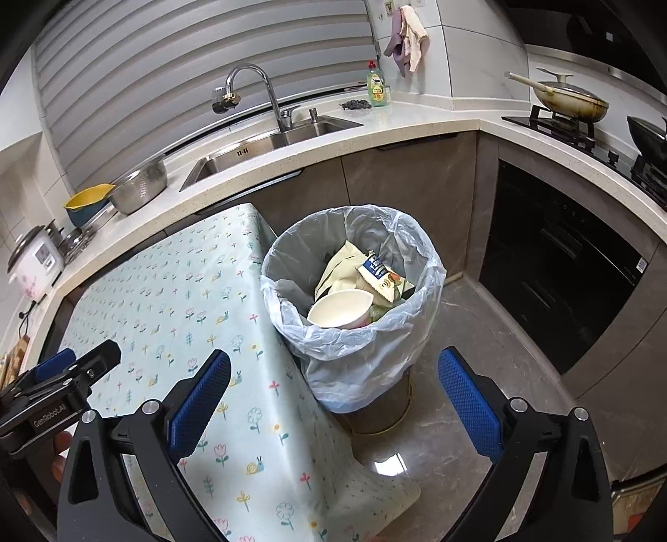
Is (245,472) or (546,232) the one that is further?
(546,232)

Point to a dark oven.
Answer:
[562,267]

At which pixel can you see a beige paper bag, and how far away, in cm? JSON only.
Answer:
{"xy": [342, 267], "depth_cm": 41.6}

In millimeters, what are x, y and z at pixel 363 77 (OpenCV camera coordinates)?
(139, -979, 963)

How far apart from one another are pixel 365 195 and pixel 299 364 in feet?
1.771

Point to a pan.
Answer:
(570, 102)

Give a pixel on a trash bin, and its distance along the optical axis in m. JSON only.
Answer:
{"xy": [292, 334], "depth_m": 0.282}

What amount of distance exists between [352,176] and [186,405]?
26.74 inches

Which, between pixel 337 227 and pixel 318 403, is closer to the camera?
pixel 318 403

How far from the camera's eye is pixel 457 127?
2.064 feet

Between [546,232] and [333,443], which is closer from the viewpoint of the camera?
[333,443]

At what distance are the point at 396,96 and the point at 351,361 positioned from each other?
1193 mm

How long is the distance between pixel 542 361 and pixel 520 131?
850mm

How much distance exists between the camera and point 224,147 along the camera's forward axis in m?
0.927

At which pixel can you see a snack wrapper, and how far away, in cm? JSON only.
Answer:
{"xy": [382, 275], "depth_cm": 35.6}

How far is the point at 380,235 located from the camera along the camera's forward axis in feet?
1.457

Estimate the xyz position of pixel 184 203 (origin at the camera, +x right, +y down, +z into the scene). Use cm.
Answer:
(-36.6, -18.6, 53.1)

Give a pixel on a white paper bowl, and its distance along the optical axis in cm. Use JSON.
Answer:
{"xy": [339, 308], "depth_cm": 31.9}

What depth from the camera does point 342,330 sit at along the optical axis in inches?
11.11

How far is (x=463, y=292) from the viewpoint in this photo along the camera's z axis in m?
1.126

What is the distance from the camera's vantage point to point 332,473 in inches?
9.04

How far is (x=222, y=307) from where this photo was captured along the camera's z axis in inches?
12.88

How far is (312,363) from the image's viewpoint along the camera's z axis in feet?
1.001
